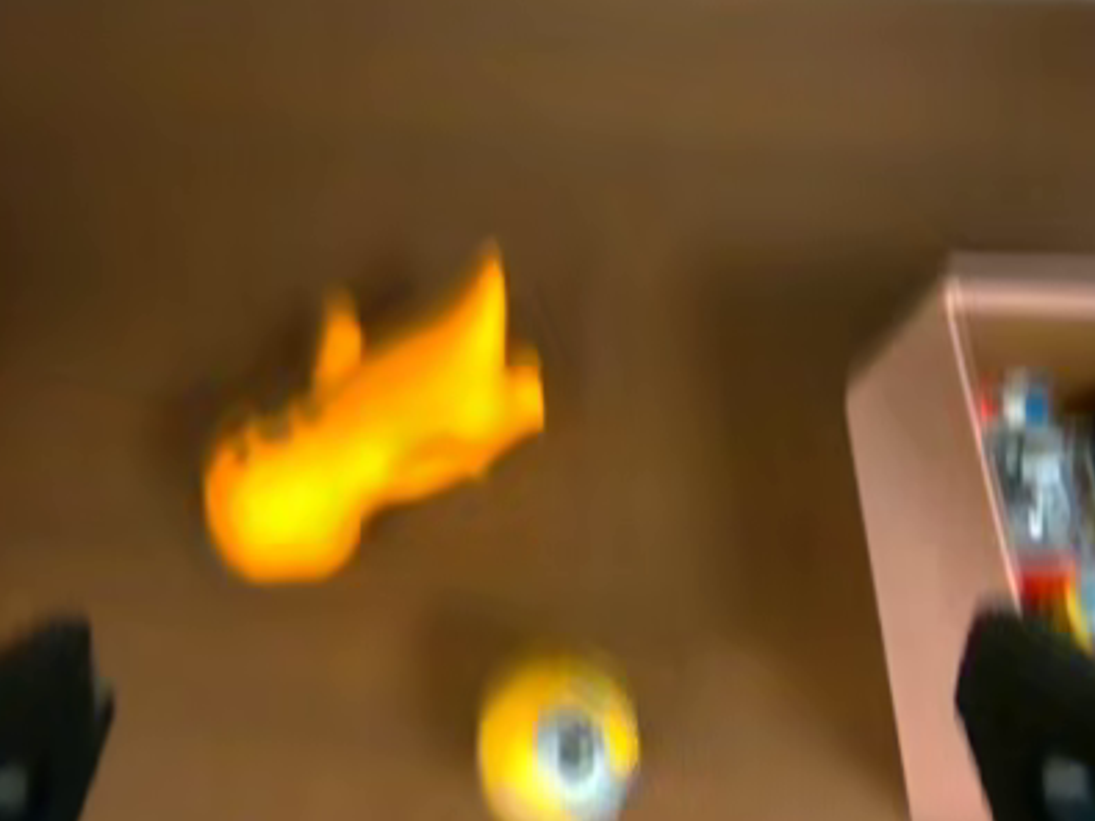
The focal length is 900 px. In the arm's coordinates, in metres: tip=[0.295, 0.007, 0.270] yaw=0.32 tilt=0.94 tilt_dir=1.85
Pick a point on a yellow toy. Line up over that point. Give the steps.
Yellow toy: pixel (422, 403)
Where the gripper would land: (493, 759)
Error right in the picture ≈ -0.032 m
Error up in the picture ≈ 0.126 m
Picture right, in the arm's axes = (cos(yaw), sin(yaw)) = (cos(0.32), sin(0.32)) = (0.949, 0.315)
Picture up, in the arm's axes = (-sin(yaw), cos(yaw)) = (-0.315, 0.949)
Move = error right × picture right + error up × picture up = -0.032 × (0.949, 0.315) + 0.126 × (-0.315, 0.949) = (-0.070, 0.109) m
New position = tip + move = (0.295, 0.007) + (-0.070, 0.109) = (0.225, 0.116) m
Length of the move = √((-0.070)² + 0.109²) = 0.130 m
Already lined up (within 0.02 m)? 0.130 ≥ 0.02, so no
